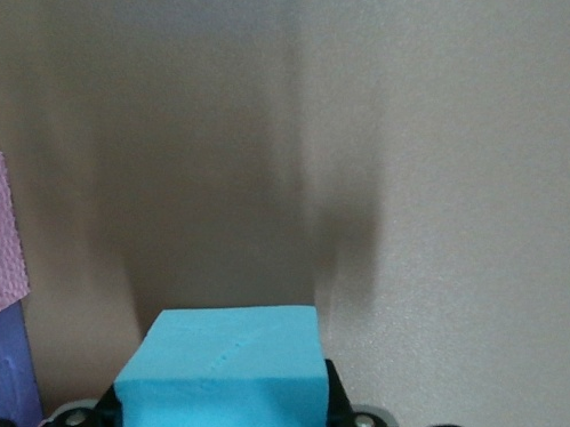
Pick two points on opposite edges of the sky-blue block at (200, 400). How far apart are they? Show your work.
Real size ≈ 5.8 cm
Edges: (120, 400), (327, 400)
Apparent size = 327 - 120 = 207 px
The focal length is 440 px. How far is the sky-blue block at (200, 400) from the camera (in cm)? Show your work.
Distance = focal length * real size / apparent size = 440 * 5.8 / 207 = 12.3 cm
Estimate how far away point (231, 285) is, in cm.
17.3
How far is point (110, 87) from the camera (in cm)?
16.0
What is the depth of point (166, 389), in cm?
12.1
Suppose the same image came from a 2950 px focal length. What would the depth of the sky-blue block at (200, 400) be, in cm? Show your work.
Distance = focal length * real size / apparent size = 2950 * 5.8 / 207 = 82.7 cm
